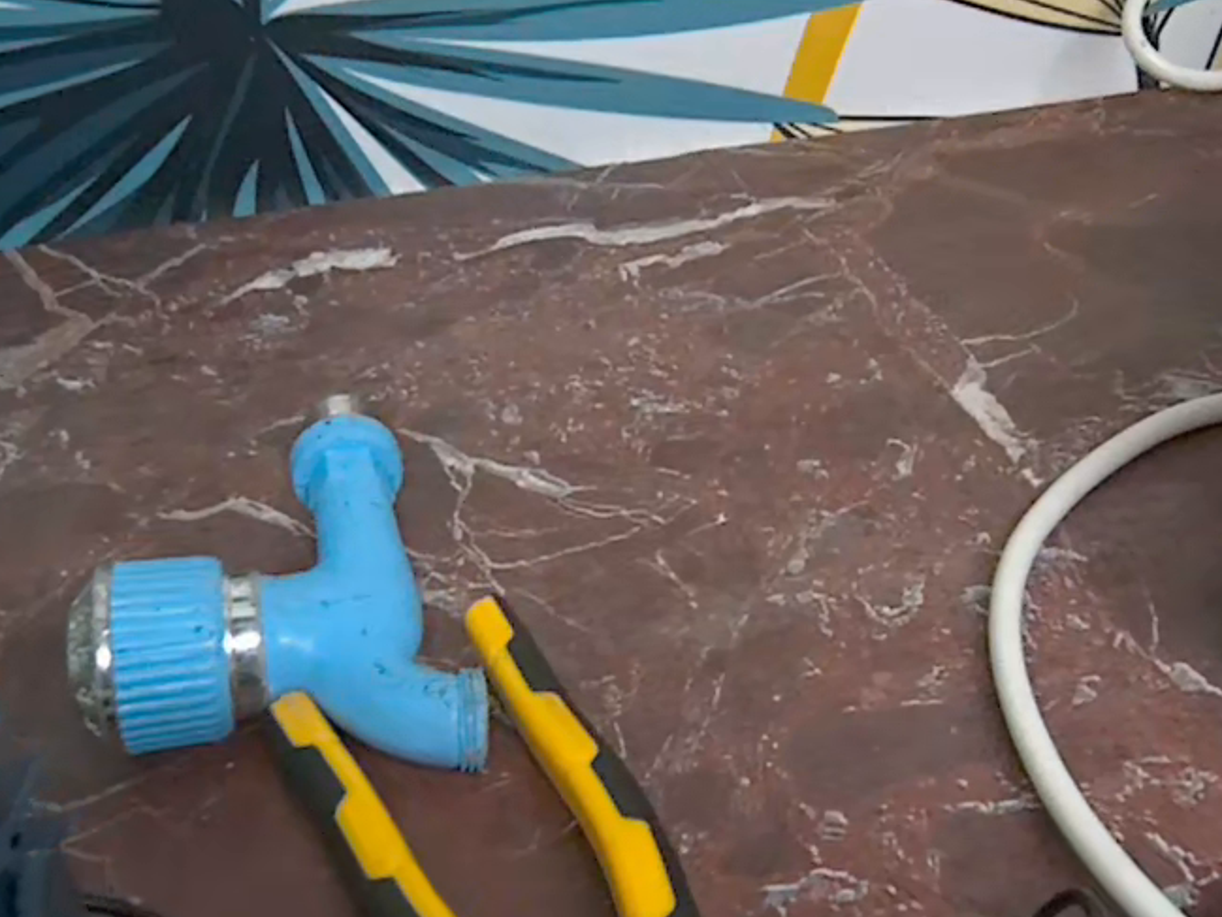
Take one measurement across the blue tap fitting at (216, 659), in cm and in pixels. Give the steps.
Physical size ~ 7.2 cm
Endpoints: (80, 710), (418, 585)
Size in pixels = sqrt((418 - 80)**2 + (710 - 585)**2) = 360 px
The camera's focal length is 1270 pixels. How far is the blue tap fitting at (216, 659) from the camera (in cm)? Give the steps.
Distance from the camera = focal length * physical size / size in pixels = 1270 * 7.2 / 360 = 25.4 cm
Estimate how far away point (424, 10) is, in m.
0.44
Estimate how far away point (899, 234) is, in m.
0.42
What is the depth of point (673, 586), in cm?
31.1
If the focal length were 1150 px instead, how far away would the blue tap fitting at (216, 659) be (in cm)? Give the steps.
Distance from the camera = focal length * physical size / size in pixels = 1150 * 7.2 / 360 = 23.0 cm
